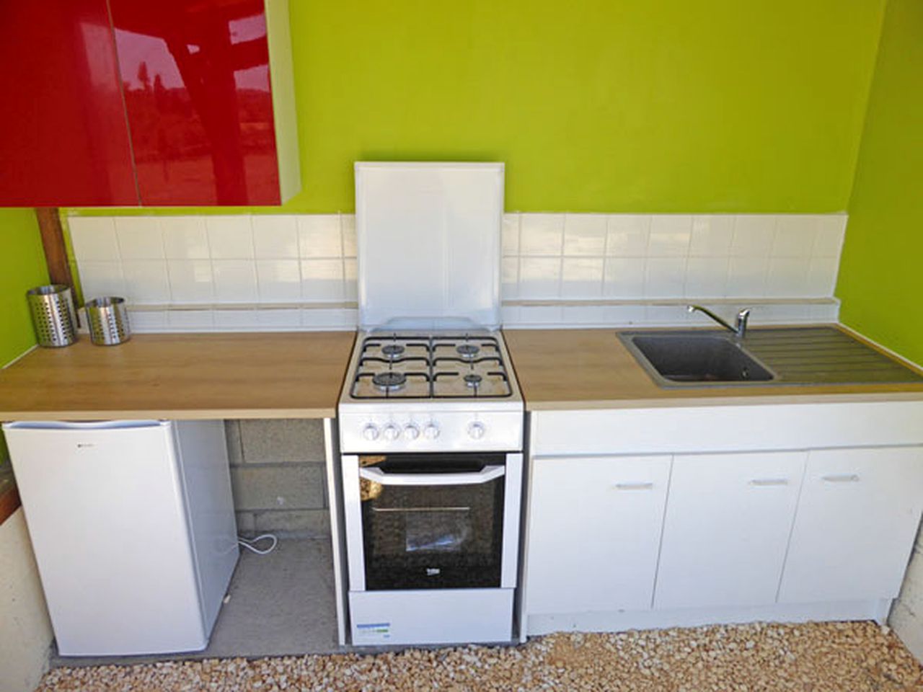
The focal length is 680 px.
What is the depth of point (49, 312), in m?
2.34
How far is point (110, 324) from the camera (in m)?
2.38
